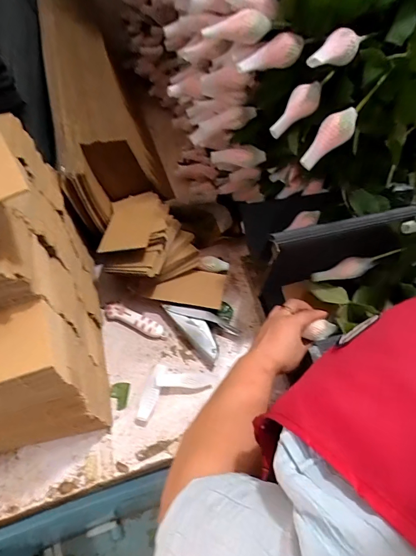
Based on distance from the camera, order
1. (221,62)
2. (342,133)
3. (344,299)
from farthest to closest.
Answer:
(344,299)
(221,62)
(342,133)

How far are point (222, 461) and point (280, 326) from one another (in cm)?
23.2

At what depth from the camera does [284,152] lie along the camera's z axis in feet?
1.972

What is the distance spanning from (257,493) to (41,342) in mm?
257

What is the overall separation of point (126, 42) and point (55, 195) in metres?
0.556

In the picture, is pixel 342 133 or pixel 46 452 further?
pixel 46 452

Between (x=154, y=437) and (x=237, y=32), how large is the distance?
557mm

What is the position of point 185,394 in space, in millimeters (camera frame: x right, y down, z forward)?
(-36, 184, 590)

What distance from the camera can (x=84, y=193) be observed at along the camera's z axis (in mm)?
573

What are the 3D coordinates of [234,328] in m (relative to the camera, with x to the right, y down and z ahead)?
(0.045, 0.085, 0.633)

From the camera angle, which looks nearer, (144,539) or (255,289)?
(255,289)

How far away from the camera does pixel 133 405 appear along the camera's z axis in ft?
1.909

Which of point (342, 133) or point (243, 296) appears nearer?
point (342, 133)

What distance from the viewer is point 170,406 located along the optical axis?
58.0 centimetres

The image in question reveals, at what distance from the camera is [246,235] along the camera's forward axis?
2.357ft

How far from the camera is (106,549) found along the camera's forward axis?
115.7cm

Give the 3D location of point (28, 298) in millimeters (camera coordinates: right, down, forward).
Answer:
(-185, 21, 386)

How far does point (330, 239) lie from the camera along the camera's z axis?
533 millimetres

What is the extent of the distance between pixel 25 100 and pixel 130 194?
24.7cm

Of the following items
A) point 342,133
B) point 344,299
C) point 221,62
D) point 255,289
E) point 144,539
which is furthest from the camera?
point 144,539

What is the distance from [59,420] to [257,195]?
506 mm

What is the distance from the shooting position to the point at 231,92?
1.723 ft

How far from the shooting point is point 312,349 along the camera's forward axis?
0.438m
